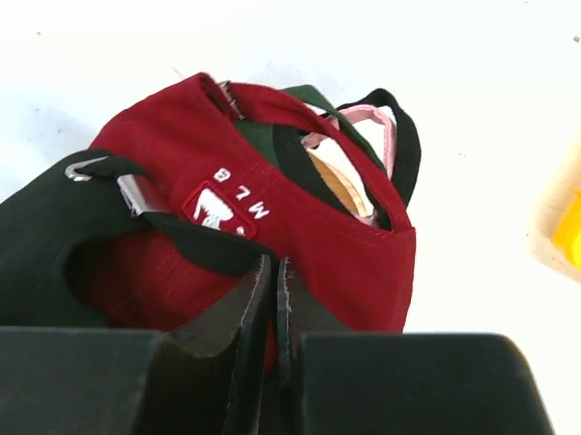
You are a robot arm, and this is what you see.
**Question:** Could you estimate how far the spot at pixel (322, 19) is from the camera? Give it in millimetres. Answer in JSON.
**Answer:** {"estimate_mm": 377}

**Question:** Next, the distance between the spot at pixel (172, 41) and the spot at pixel (322, 19). Give it in millimetres. Answer in JSON.
**Answer:** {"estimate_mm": 152}

**Question:** Determine the distance from the spot at pixel (254, 133) to the spot at pixel (38, 32). Give it in millimetres. Answer in JSON.
**Answer:** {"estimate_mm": 387}

**Question:** Need the closer of the spot at pixel (383, 222) and the spot at pixel (116, 234) to the camera. Answer in JSON.
**Answer:** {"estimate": "spot at pixel (116, 234)"}

**Question:** The spot at pixel (116, 234) is how far from the spot at pixel (465, 23)? Give it in millimetres. Answer in JSON.
**Answer:** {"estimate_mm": 364}

**Question:** Tell me the distance from the viewpoint to the spot at pixel (172, 41). Give it in millimetres. Answer in JSON.
**Answer:** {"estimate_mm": 397}

